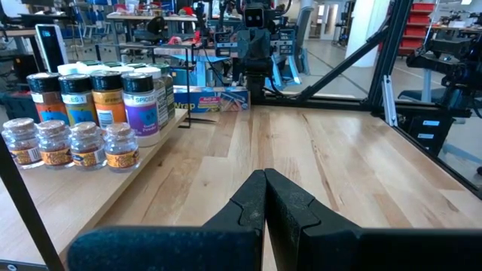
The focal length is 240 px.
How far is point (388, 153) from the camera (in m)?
0.50
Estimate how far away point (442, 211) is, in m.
0.35
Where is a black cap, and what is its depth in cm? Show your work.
Position in the image: (138, 82)
Edges: (137, 73), (139, 92)
Apparent size = sqrt((139 - 137)^2 + (92 - 73)^2) = 19 px
Actual size ≈ 2.9 cm
Distance = focal length * actual size / apparent size = 240 * 2.9 / 19 = 36.6 cm
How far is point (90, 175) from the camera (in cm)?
32.1
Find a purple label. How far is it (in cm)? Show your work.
Position in the image: (143, 114)
Edges: (128, 120), (156, 119)
Apparent size = sqrt((156 - 128)^2 + (120 - 119)^2) = 28 px
Actual size ≈ 4.2 cm
Distance = focal length * actual size / apparent size = 240 * 4.2 / 28 = 36.0 cm
